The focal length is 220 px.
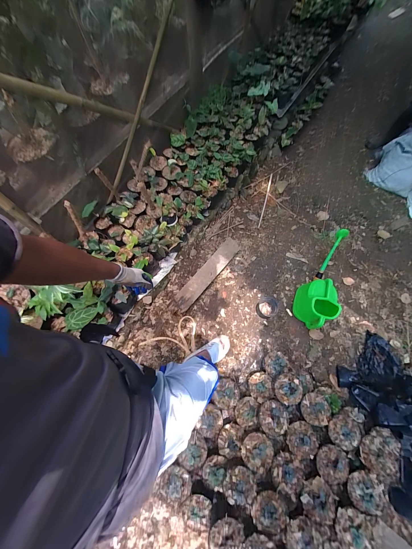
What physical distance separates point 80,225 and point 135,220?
38.7 cm

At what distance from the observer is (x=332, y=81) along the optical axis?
200.8 cm

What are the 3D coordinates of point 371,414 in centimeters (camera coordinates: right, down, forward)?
(85.6, 72.5, 112.3)

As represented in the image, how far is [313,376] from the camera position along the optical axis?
122.9cm

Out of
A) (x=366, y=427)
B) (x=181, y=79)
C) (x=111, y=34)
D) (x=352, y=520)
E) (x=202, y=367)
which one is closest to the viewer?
(x=202, y=367)

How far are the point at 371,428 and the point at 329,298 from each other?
66.1 cm

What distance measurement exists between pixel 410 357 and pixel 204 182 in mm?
1634

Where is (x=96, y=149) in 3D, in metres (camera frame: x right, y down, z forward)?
(-0.688, -0.790, 1.366)

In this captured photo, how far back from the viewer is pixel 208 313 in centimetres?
137.7

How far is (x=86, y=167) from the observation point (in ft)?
3.975

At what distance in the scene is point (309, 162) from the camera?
183.5 centimetres

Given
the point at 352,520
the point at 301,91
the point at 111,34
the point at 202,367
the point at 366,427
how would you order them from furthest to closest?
1. the point at 301,91
2. the point at 111,34
3. the point at 366,427
4. the point at 352,520
5. the point at 202,367

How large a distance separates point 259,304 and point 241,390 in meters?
0.508

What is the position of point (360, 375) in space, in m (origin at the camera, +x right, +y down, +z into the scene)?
(0.851, 0.556, 1.195)

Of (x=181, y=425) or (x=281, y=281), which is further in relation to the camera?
(x=281, y=281)

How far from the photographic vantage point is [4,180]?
1128 millimetres

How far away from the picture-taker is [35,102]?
914mm

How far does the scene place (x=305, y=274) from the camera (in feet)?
4.802

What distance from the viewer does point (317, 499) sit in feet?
2.873

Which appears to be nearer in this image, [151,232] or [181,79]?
[151,232]

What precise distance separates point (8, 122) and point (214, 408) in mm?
1879

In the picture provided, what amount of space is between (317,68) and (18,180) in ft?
8.528
